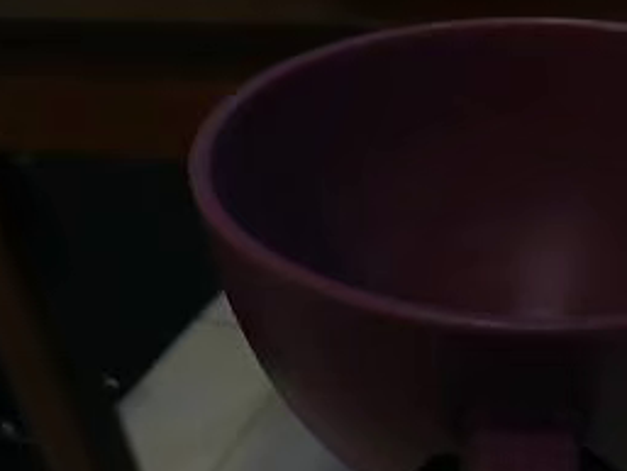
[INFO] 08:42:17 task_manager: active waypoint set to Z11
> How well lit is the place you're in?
It's quite dark here, with only faint light.
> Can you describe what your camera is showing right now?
I see a dim, close-up view of a large, smooth, rounded maroon vessel with an open top, with a pale surface and some dark brown shapes behind it.
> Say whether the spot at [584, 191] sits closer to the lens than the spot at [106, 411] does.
yes
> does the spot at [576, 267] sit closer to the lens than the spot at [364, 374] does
no
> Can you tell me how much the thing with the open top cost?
I can't tell its price from what I see.
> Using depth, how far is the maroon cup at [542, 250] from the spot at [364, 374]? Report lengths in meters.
0.079
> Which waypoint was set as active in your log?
The active waypoint was set to Z11.
